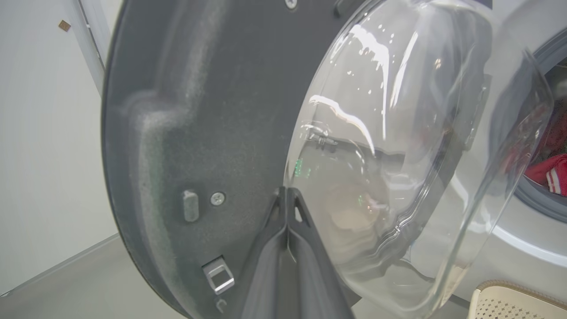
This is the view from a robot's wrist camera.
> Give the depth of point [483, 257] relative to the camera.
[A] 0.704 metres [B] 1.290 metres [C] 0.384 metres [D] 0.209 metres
C
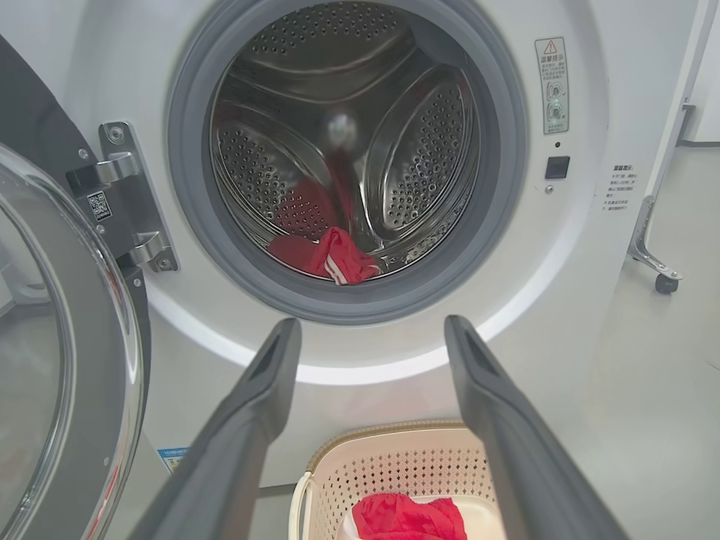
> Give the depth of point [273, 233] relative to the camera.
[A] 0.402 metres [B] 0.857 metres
A
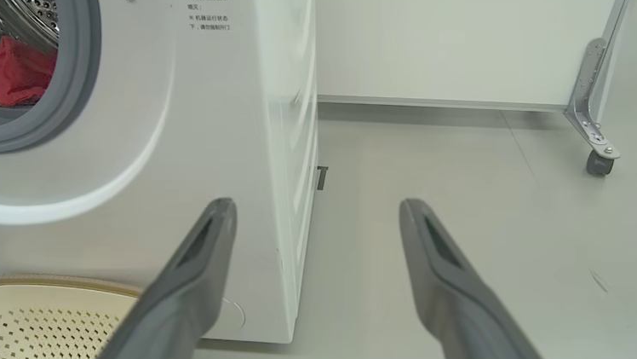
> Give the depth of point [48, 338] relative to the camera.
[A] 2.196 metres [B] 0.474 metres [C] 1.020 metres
B
